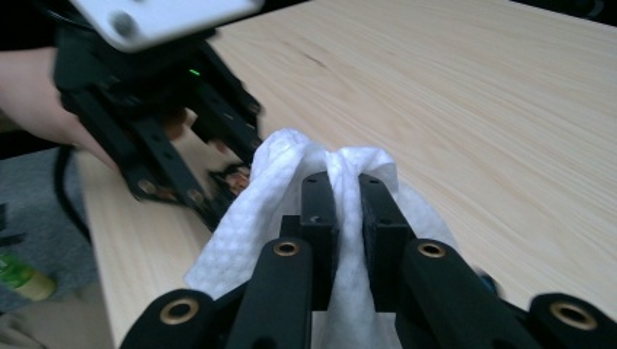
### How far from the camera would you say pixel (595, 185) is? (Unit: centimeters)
about 22.1 cm

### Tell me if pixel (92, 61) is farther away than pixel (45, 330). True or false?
false

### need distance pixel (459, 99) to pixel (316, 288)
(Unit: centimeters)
about 28.6 cm

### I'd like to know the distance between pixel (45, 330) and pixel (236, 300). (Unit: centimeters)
about 32.0 cm

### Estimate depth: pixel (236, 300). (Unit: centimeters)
about 6.3 cm

